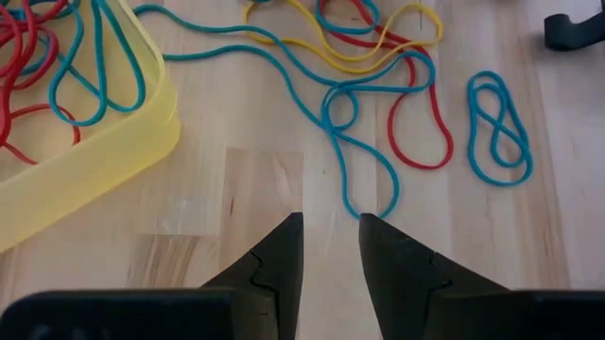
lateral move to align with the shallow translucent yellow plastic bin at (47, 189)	left 4.1 in
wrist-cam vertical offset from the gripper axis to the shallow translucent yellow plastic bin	up 0.5 in
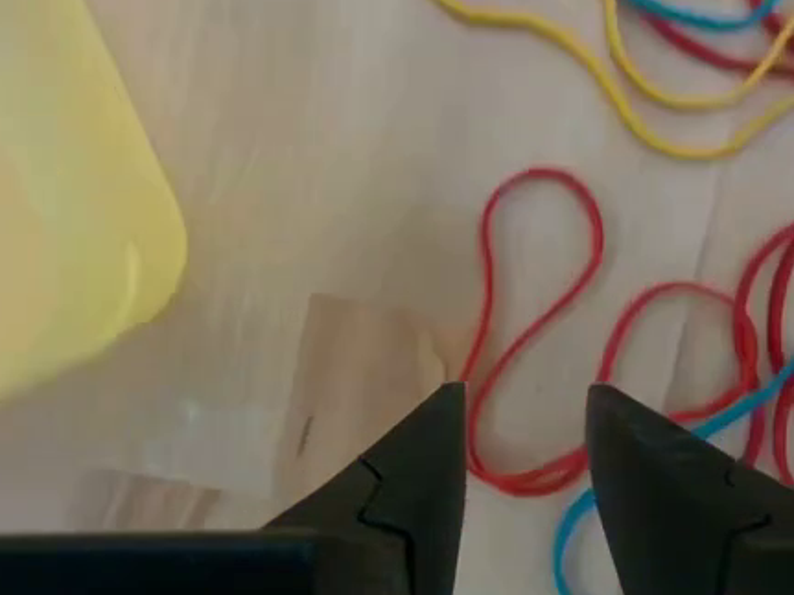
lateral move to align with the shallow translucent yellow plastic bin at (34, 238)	left 4.0 in
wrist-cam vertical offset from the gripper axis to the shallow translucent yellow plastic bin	up 1.0 in
